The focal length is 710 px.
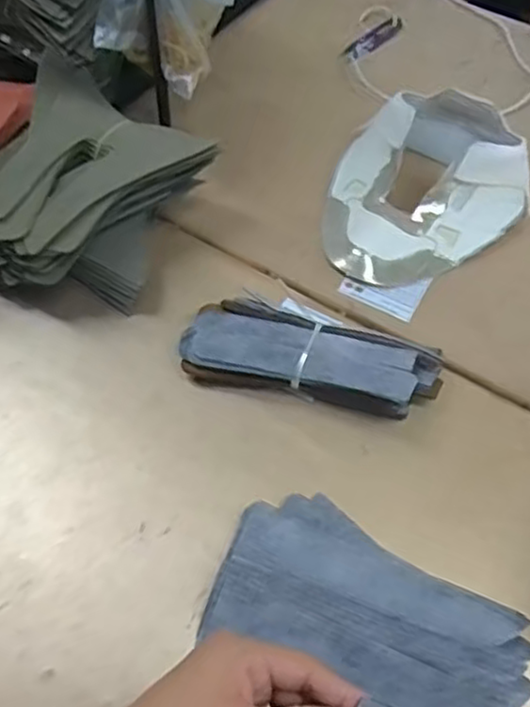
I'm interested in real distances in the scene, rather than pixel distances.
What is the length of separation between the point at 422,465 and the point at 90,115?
0.408m

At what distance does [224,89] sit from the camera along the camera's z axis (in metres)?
0.808

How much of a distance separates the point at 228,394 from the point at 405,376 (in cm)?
14.4

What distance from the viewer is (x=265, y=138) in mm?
767

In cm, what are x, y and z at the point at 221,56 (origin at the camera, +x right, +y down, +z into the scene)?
(-5.0, -34.5, 83.9)

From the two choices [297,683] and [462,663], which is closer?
[297,683]

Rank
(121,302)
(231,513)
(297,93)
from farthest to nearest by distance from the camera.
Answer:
1. (297,93)
2. (121,302)
3. (231,513)

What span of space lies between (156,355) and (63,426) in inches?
3.85

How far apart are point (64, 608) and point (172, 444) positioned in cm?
14.3

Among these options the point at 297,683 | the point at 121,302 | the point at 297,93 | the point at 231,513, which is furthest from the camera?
the point at 297,93

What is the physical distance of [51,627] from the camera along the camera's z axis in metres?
0.476

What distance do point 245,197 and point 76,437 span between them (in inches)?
11.75

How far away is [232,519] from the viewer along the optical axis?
1.704 ft

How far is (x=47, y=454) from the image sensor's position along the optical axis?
0.546m

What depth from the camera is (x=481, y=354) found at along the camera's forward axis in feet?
2.034

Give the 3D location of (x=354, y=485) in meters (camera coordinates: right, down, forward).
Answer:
(0.069, 0.101, 0.541)

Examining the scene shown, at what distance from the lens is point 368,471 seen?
548 mm

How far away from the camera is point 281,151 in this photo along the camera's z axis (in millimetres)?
757

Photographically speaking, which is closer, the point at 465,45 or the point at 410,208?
the point at 410,208

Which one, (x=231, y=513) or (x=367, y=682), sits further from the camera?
(x=231, y=513)

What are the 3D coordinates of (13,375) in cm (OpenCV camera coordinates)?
(-20.5, 1.8, 58.2)

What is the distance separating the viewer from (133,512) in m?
0.524

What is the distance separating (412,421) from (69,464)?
27.4cm
